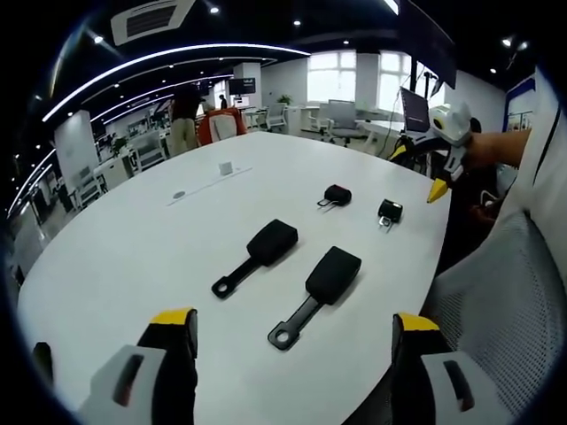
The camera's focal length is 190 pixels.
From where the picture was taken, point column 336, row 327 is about 0.198 m away.
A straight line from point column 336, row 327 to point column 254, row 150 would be 0.729 m long.
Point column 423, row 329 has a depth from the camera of 0.070 m.
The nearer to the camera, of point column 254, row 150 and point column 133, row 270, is point column 133, row 270.
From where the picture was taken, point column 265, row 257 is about 0.265 m away.
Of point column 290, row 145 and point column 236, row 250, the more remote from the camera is point column 290, row 145.
